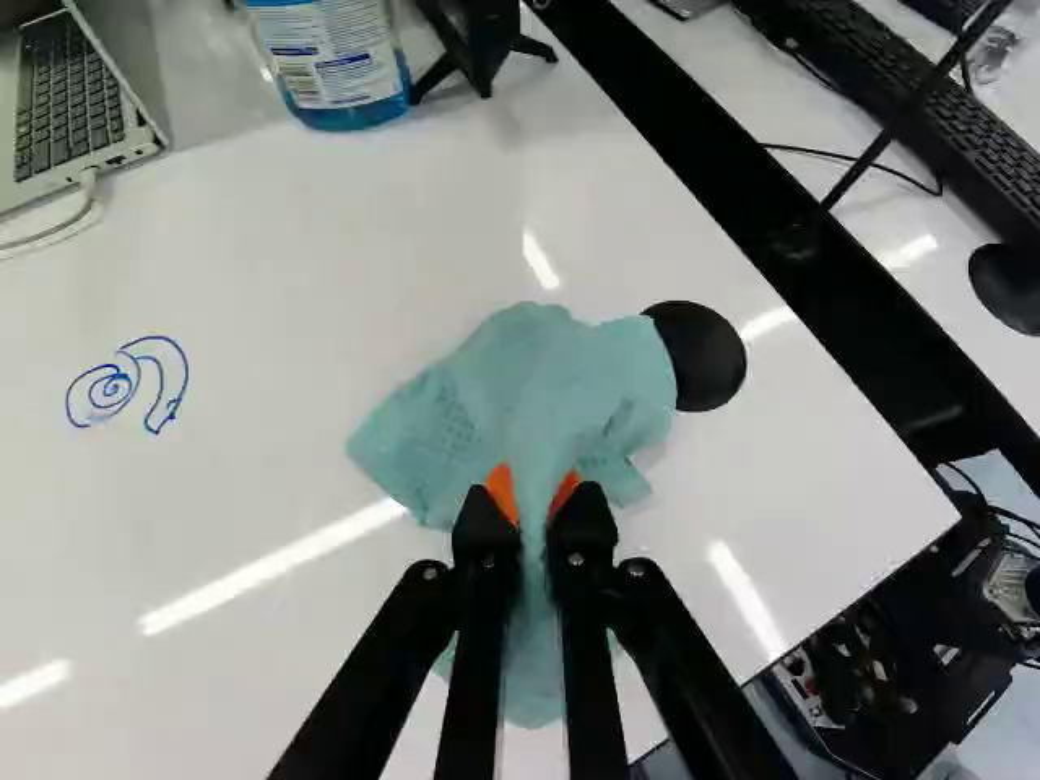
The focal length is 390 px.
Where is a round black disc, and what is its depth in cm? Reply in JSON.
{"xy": [701, 359], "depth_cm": 28.2}
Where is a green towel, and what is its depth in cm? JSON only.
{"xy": [520, 382], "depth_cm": 19.0}
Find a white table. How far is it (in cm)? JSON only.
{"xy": [307, 488], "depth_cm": 24.7}
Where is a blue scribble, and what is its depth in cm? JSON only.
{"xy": [111, 390], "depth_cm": 26.3}
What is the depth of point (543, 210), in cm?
32.6
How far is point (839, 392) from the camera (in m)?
0.278
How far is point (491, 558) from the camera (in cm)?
12.4
